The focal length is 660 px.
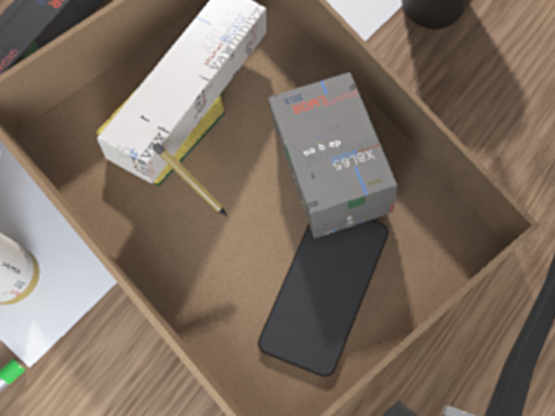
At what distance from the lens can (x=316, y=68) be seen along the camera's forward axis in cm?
68.1

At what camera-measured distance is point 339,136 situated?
22.99 inches

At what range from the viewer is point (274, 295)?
61.1cm

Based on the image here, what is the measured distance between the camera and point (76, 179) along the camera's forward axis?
65.5cm

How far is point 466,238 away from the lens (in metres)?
0.620

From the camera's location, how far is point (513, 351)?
1.260 feet

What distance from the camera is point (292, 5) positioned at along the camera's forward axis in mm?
682
